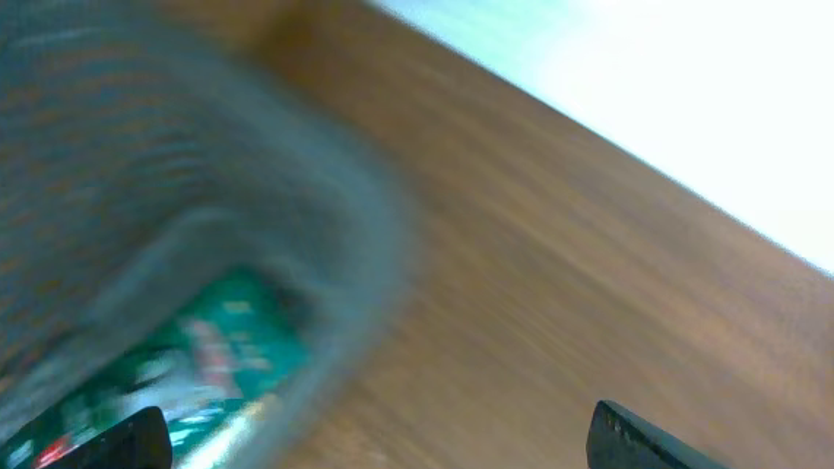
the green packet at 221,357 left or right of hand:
Left
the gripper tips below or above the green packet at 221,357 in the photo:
Below
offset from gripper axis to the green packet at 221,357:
14.8 cm to the left, then 19.6 cm down
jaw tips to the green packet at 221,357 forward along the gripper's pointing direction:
28.1 cm
